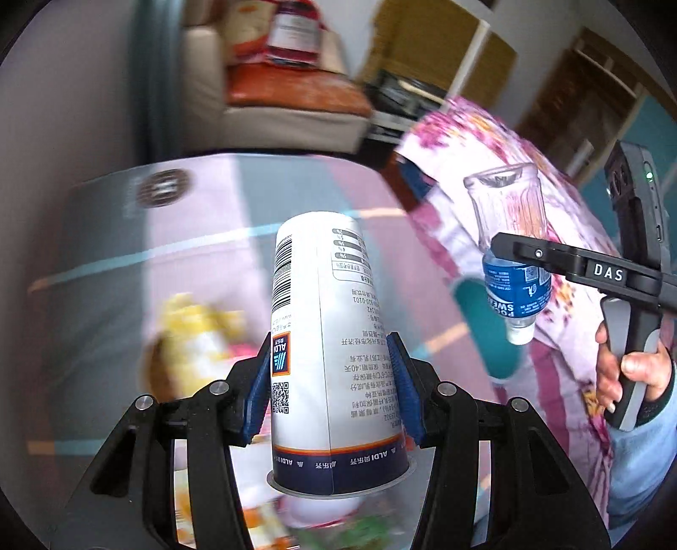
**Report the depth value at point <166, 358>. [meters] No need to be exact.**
0.18 meters

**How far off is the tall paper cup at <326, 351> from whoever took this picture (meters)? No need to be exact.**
0.08 meters

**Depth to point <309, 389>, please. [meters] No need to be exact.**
0.08 meters

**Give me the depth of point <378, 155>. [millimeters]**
1412 millimeters

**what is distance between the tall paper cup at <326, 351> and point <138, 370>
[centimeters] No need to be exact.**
22 centimeters

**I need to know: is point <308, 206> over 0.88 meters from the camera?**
No

